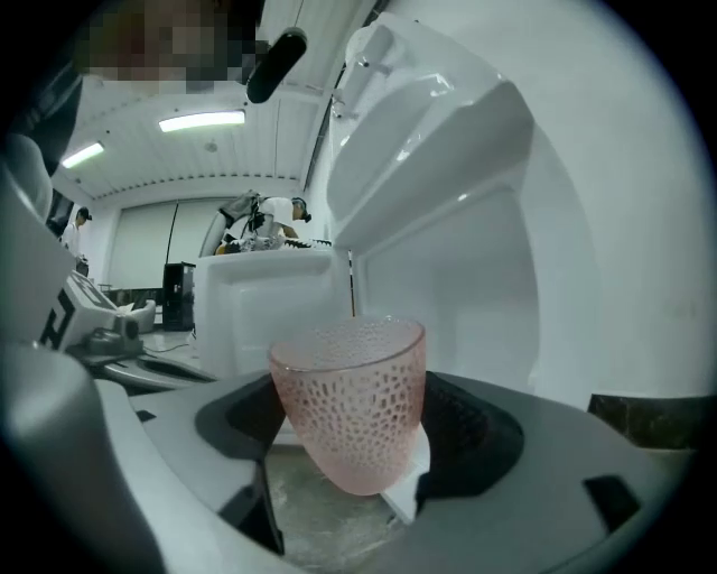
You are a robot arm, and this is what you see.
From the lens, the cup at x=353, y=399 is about 5.8 centimeters away.
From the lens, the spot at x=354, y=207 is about 19.0 centimeters away.
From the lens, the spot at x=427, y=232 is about 16.0 centimeters away.
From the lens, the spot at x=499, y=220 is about 9.8 centimeters away.
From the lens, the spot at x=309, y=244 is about 58.5 centimeters away.
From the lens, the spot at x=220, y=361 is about 25.4 centimeters away.
